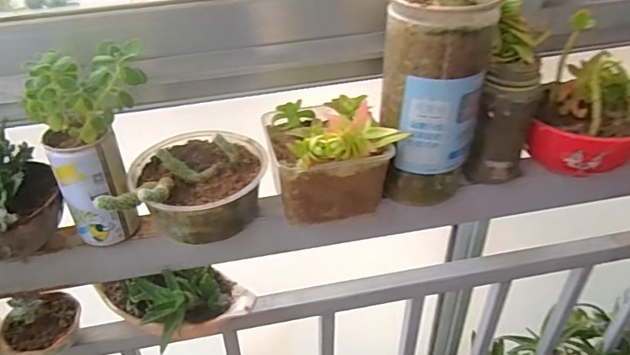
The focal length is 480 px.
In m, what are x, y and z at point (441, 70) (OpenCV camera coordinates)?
(0.114, -0.096, 0.459)

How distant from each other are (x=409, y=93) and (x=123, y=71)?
260 mm

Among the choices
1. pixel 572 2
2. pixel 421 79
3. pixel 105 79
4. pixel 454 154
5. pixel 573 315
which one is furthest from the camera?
pixel 573 315

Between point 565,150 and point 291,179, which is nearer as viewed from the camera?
point 291,179

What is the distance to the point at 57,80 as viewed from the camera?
38.7 centimetres

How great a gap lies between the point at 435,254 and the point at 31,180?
0.655m

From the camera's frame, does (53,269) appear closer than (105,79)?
No

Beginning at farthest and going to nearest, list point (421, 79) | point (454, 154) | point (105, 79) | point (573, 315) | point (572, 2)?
point (573, 315), point (572, 2), point (454, 154), point (421, 79), point (105, 79)

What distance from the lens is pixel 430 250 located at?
0.882 meters

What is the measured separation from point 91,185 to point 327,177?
22.6cm

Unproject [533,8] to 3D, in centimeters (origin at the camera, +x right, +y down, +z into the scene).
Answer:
(22.8, -17.6, 54.2)

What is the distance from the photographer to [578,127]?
0.561 m

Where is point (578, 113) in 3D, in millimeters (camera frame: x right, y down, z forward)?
(293, -70, 570)

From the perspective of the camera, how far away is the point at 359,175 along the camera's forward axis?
484 mm

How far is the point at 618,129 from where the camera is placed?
0.565 metres

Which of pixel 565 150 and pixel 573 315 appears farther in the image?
pixel 573 315

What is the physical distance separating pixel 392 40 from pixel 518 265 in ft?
1.329

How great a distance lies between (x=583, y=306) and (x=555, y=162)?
0.524 metres

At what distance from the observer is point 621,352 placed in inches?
33.97

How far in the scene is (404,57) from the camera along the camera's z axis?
1.510ft

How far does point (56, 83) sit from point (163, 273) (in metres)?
0.237

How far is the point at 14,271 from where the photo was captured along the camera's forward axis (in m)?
0.496

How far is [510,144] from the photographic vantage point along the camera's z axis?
55.4 centimetres
